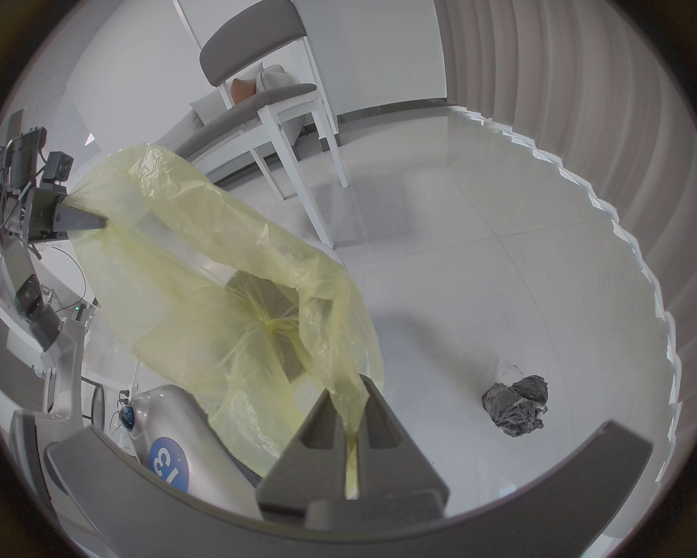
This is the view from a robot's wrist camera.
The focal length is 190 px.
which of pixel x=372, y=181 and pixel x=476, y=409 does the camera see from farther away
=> Looks like pixel x=372, y=181.
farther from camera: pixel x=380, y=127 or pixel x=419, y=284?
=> pixel x=380, y=127
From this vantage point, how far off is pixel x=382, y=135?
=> About 42.2 inches.
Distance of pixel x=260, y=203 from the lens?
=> 36.7 inches or so.
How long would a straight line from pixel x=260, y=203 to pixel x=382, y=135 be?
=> I get 36.1 inches.
